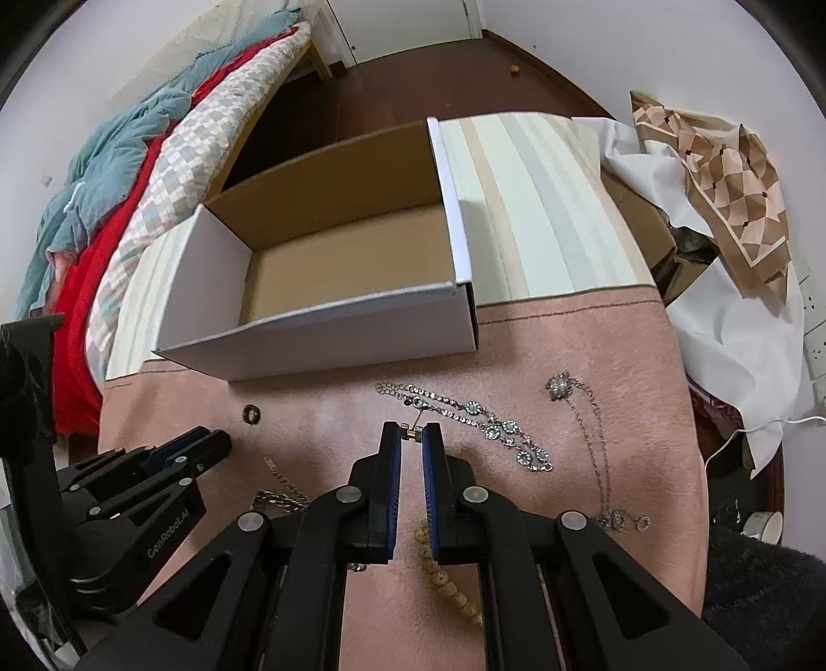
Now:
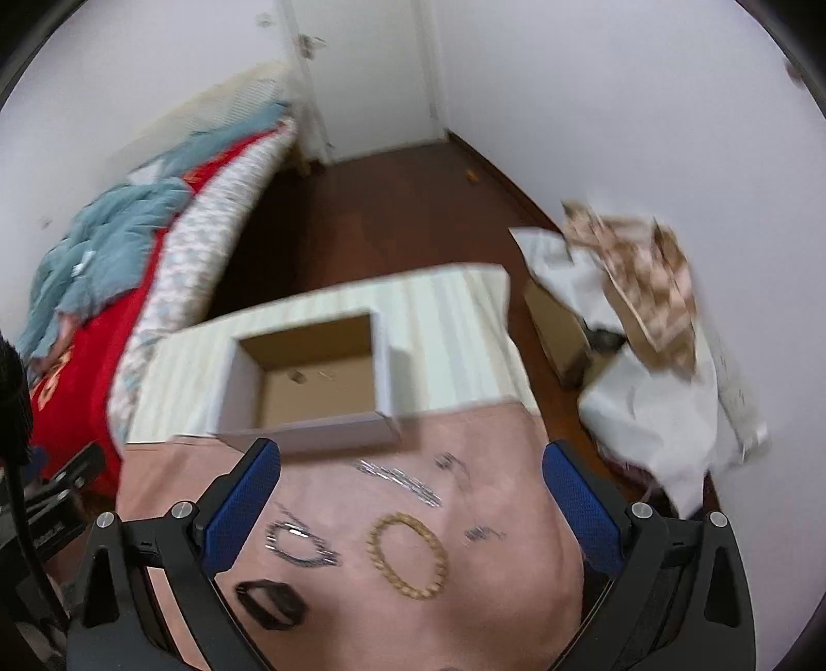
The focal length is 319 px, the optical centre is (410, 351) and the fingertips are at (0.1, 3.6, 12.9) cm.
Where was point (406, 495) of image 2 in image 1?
[487, 446]
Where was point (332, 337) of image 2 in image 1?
[361, 175]
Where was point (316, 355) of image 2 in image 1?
[336, 220]
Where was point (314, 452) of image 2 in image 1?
[326, 370]
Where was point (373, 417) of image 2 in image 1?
[440, 294]
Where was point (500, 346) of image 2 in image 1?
[616, 213]
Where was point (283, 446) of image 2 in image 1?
[271, 360]
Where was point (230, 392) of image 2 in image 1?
[188, 280]
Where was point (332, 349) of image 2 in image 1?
[361, 208]
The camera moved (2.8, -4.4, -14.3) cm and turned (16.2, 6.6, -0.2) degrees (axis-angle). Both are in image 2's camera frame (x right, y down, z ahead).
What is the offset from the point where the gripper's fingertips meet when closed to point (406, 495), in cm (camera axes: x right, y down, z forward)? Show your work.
In image 1: (487, 446)
Lens distortion: too large to triangulate
Depth ≈ 27.9 cm
Right of the camera ≈ -0.4 cm
Down from the camera ≈ 13.5 cm
Offset = (right, down, depth) - fingertips = (-0.4, 13.5, 27.9) - (0.1, 3.6, 12.9) = (-0.5, 9.9, 15.0) cm
Between the fingers? no
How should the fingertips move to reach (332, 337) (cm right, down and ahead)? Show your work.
In image 1: (361, 175)
Lens distortion: too large to triangulate
Depth ≈ 34.9 cm
Right of the camera ≈ -8.7 cm
Down from the camera ≈ -1.6 cm
Offset = (right, down, depth) - fingertips = (-8.7, -1.6, 34.9) - (0.1, 3.6, 12.9) = (-8.8, -5.2, 22.0) cm
Between the fingers? no
